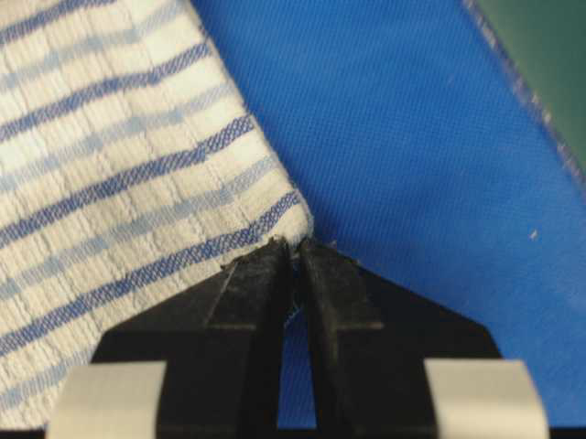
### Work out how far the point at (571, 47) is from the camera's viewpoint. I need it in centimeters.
Looks like 19.7 cm.

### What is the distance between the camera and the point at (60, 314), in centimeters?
Roughly 17.3 cm.

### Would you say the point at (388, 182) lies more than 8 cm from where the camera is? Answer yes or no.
Yes

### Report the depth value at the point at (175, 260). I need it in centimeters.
17.6 cm, roughly.

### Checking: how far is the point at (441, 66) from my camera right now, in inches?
That's 7.5 in.

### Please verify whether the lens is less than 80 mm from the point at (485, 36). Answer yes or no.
No

